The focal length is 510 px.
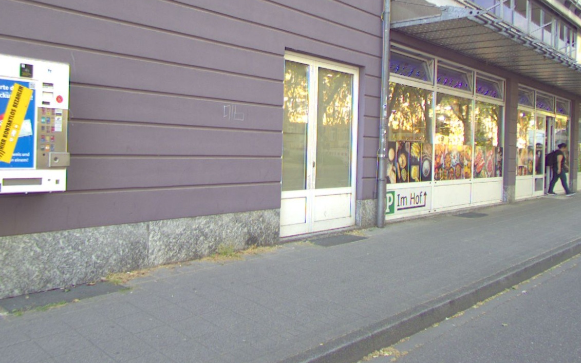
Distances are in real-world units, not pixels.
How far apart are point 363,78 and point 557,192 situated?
1070 centimetres

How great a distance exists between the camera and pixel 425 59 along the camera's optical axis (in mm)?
10355

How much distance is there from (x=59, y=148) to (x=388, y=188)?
5.90 metres

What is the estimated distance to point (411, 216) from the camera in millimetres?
9394

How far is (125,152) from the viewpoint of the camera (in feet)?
15.6

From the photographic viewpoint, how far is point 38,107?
12.3 feet

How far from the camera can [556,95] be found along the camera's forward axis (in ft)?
55.4

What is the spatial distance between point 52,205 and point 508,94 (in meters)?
11.9

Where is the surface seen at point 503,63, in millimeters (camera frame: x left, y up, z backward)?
(-4839, 2649, -12344)

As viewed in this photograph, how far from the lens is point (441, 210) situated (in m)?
10.4

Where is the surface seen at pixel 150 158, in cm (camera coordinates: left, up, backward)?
(141, 21, -499)

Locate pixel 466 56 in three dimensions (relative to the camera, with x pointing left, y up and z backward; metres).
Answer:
(-3.56, 2.48, -10.90)

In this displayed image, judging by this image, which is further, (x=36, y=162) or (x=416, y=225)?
(x=416, y=225)

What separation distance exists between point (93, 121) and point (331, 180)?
410cm

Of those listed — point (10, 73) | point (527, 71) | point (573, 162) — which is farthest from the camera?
point (573, 162)

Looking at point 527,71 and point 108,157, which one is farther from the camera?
point 527,71

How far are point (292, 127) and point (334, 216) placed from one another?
1.58 m

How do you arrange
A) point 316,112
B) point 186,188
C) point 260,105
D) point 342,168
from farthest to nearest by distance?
point 342,168 → point 316,112 → point 260,105 → point 186,188

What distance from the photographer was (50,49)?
4.10 meters

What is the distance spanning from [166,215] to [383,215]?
13.9 ft

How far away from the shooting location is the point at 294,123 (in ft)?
22.9

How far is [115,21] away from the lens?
4.56 meters

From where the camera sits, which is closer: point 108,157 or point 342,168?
point 108,157
